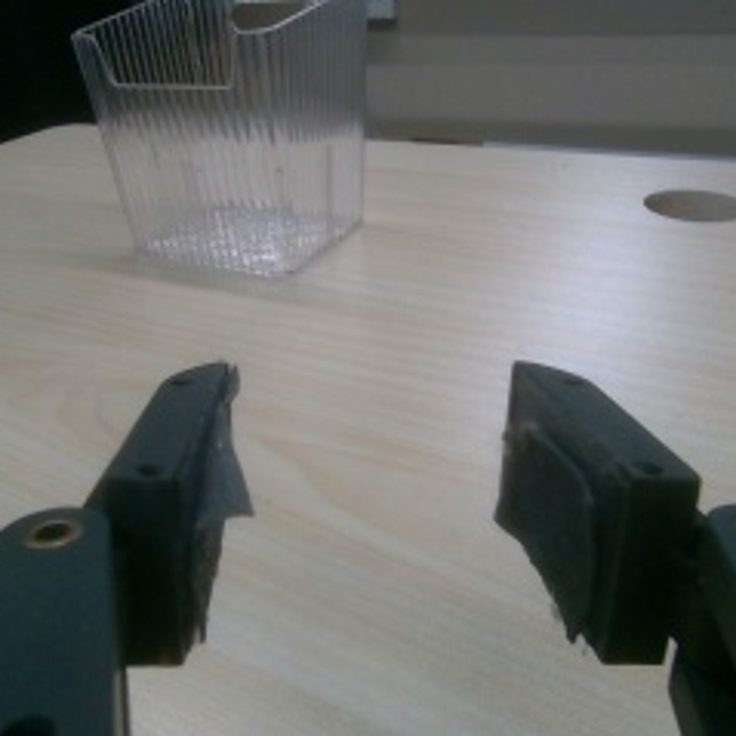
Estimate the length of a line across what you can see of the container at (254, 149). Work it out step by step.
Physical size ≈ 12.1 cm
Opposite edges: (103, 138), (361, 138)
Size in the image = 361 - 103 = 258 px
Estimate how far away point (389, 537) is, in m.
0.177
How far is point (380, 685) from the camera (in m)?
0.144
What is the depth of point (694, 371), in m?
0.222
